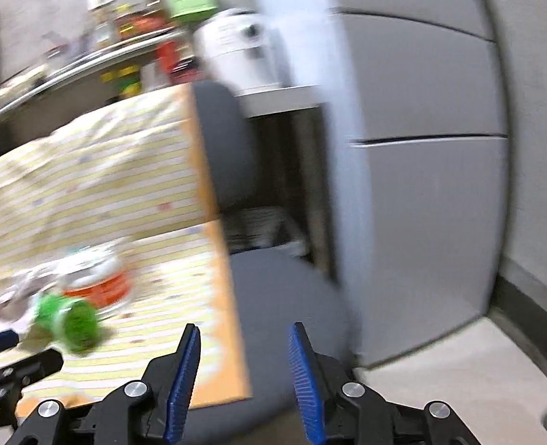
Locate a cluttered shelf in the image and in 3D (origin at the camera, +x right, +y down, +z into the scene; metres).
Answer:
(123, 56), at (-0.462, -0.561, 0.768)

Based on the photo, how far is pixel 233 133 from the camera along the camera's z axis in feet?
1.780

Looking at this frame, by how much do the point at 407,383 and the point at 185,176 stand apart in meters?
0.756

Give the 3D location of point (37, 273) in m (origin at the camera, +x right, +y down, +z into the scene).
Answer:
(-0.356, 0.066, 0.342)

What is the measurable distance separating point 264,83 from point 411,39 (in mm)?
407

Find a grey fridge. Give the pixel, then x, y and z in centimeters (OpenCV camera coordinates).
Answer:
(431, 123), at (34.2, -22.2, 55.4)

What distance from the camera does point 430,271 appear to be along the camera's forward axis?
0.674m

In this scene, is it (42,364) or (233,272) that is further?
(233,272)

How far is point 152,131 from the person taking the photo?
0.514 metres

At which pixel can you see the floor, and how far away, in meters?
(456, 363), 0.680 meters

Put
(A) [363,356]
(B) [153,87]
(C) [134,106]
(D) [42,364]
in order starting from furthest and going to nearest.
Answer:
(B) [153,87], (A) [363,356], (C) [134,106], (D) [42,364]

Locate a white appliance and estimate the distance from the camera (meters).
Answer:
(233, 50), 0.726 meters

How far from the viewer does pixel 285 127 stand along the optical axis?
0.989m

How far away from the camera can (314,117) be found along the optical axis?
2.204 feet

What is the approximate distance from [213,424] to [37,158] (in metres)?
0.598

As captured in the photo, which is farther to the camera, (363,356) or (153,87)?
(153,87)

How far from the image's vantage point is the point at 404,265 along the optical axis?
2.118 feet

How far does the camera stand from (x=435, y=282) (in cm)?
69.1

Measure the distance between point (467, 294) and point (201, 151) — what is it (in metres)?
0.833

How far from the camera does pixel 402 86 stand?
51.5cm

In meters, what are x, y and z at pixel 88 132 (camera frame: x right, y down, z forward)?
(-0.354, -0.189, 0.485)
